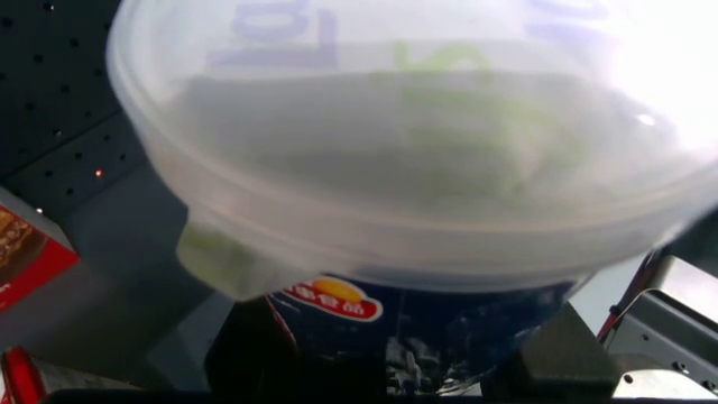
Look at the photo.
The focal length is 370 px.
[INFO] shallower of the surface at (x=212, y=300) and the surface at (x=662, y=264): surface at (x=212, y=300)
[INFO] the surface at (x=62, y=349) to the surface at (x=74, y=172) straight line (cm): 14.0
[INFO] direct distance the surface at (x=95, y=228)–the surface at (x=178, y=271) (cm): 9.1
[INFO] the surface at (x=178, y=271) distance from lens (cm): 28.7
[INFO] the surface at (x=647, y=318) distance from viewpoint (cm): 39.1
